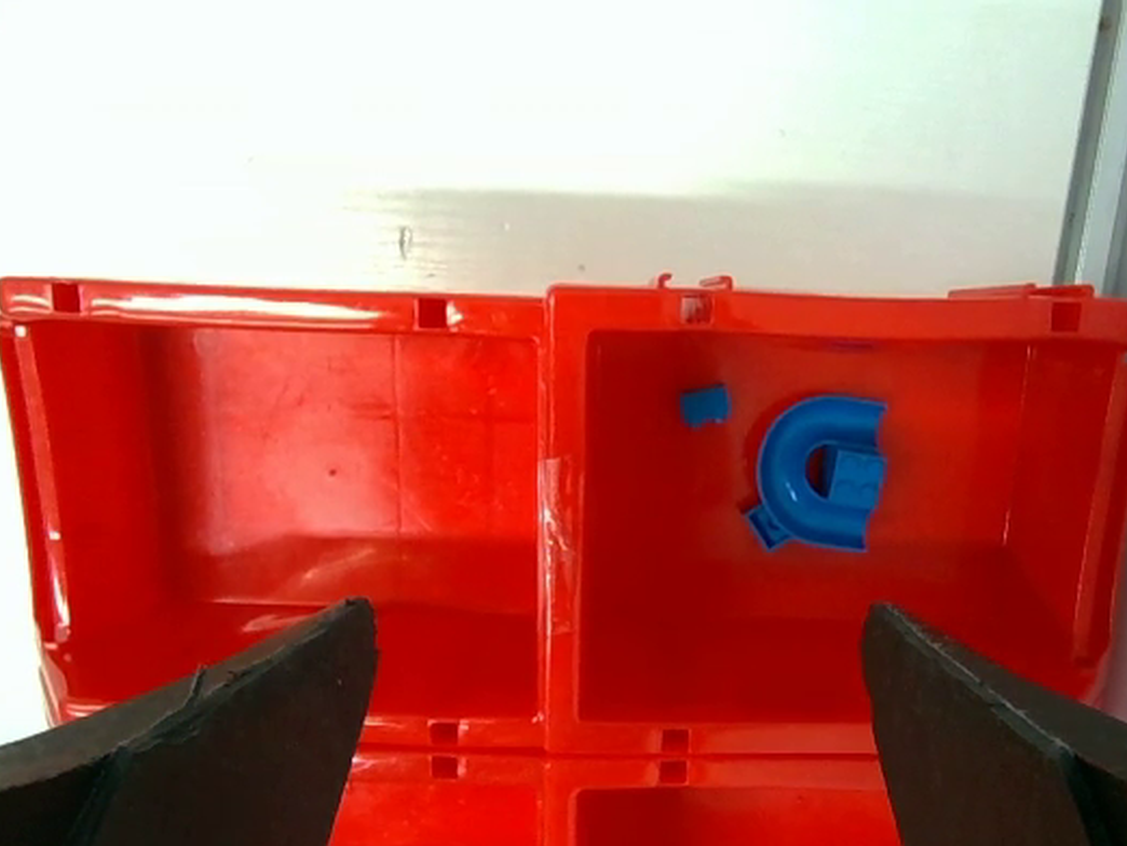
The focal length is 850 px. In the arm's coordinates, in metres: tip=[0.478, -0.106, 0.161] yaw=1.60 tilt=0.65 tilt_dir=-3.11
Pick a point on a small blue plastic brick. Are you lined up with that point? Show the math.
Small blue plastic brick: pixel (707, 404)
Spot straight below the gripper: (635, 477)
Error right in the image: about 0.024 m
Error up in the image: about 0.025 m
Image right, in the arm's axes = (cos(yaw), sin(yaw)) = (cos(1.60), sin(1.60)) = (-0.029, 1.000)
Image up, in the arm's axes = (-sin(yaw), cos(yaw)) = (-1.000, -0.029)
Move = error right * image right + error up * image up = 0.024 * (-0.029, 1.000) + 0.025 * (-1.000, -0.029) = (-0.026, 0.023) m
Goal = tip + move = (0.478, -0.106) + (-0.026, 0.023) = (0.452, -0.083) m
Distance to move = sqrt((-0.026)^2 + 0.023^2) = 0.035 m
Lined up (within 0.02 m)? 0.035 >= 0.02, so no
